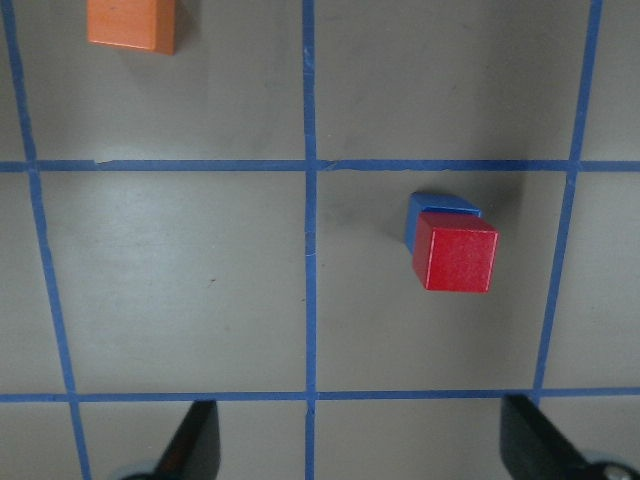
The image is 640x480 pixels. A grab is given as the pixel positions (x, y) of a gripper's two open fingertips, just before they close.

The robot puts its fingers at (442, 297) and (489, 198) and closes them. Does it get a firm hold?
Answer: Yes

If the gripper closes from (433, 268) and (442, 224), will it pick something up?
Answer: No

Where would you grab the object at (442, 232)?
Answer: [[428, 296], [447, 193]]

